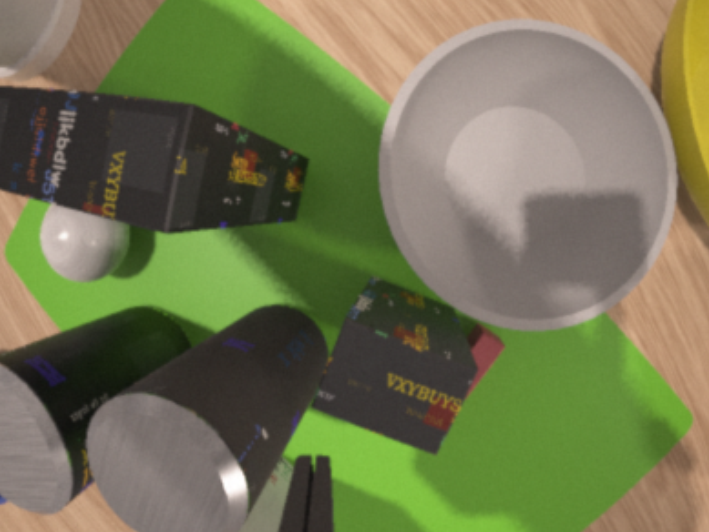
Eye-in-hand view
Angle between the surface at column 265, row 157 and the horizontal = 90 degrees
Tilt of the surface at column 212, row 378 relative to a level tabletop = 90 degrees
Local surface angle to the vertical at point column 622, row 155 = 32 degrees
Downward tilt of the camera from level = 80 degrees
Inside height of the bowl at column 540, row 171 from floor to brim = 4.2cm
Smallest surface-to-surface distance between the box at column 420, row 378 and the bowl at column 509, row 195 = 0.7cm
